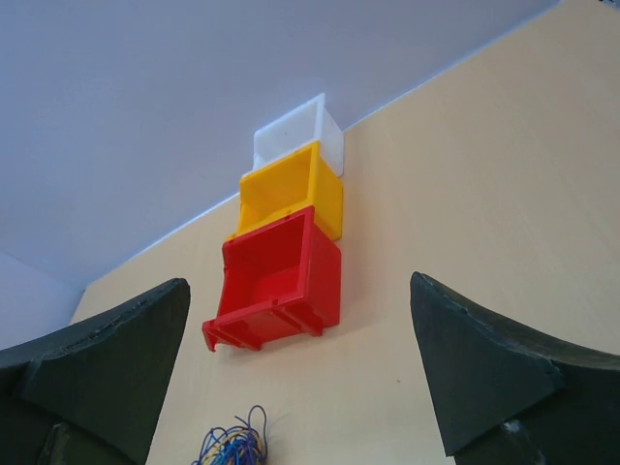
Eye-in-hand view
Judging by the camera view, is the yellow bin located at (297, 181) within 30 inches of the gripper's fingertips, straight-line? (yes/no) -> Yes.
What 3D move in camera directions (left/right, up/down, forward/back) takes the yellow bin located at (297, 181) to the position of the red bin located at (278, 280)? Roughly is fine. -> Left by 1 inch, then down by 5 inches, then back by 2 inches.
